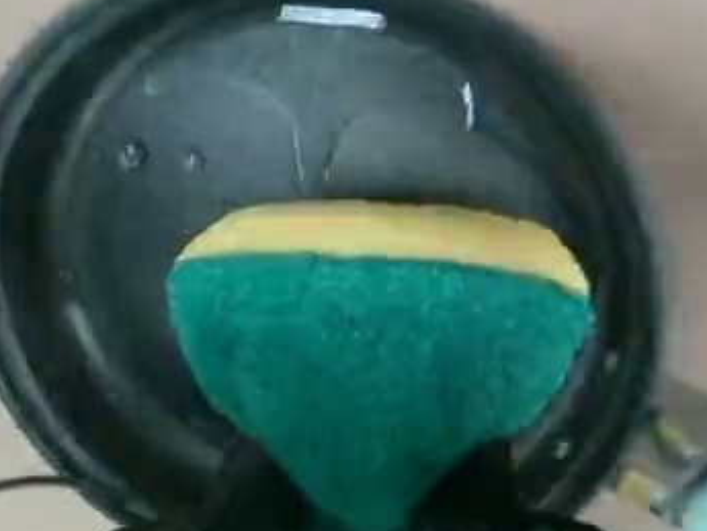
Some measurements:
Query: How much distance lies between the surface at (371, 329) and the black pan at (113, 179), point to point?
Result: approx. 10.7 cm
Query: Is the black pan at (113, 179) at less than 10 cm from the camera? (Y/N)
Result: N
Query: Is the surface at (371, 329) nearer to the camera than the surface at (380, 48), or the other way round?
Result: the surface at (371, 329)
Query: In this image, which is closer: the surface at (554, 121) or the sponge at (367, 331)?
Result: the sponge at (367, 331)
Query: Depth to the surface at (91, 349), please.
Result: approx. 22.3 cm
